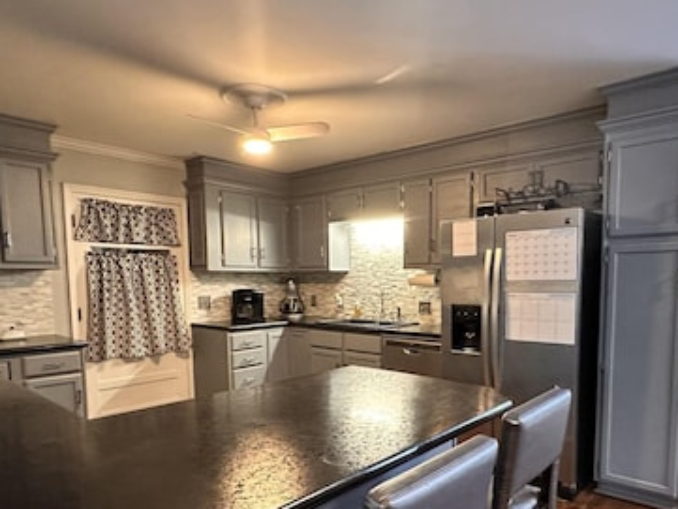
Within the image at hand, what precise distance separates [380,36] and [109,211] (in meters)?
2.83

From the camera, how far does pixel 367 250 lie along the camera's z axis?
494cm

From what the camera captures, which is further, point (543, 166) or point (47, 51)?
point (543, 166)

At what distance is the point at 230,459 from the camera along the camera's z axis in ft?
3.91

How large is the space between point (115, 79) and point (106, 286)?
1.88 m

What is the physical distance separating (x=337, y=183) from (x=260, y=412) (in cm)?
344

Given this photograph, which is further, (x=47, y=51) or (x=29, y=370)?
(x=29, y=370)

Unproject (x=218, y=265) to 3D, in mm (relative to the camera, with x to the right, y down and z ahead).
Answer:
(-1043, 134, 4692)

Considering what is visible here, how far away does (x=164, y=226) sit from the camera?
468cm

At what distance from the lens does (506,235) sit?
124 inches

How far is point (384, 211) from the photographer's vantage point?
445cm

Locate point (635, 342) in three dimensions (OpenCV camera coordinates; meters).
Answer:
(1.68, 0.50, 2.79)

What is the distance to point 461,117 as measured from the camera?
11.6 ft

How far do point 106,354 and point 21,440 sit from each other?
9.79ft

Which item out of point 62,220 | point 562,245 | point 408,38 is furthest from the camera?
point 62,220

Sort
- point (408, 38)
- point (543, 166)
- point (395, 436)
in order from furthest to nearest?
point (543, 166), point (408, 38), point (395, 436)

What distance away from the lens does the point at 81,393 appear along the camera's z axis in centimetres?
351

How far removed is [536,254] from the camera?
119 inches

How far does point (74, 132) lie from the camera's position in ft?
13.2

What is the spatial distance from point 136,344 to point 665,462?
3.91 meters

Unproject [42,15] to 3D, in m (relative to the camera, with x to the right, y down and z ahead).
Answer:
(-1.17, -0.92, 2.32)

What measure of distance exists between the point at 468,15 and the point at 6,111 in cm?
291

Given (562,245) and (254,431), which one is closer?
(254,431)
